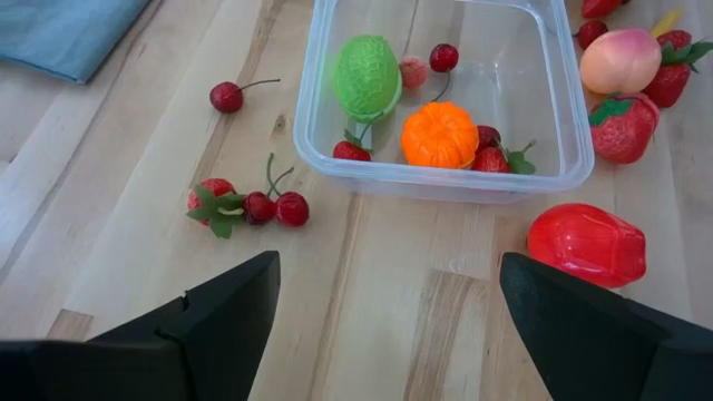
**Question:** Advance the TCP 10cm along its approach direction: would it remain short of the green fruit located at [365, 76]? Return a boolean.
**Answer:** true

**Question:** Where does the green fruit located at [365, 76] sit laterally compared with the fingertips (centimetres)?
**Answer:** left by 0.7

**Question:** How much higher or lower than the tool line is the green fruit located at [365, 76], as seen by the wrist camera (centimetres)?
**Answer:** up by 5.3

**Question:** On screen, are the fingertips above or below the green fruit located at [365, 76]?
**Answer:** below

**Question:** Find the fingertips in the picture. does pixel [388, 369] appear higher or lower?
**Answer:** lower

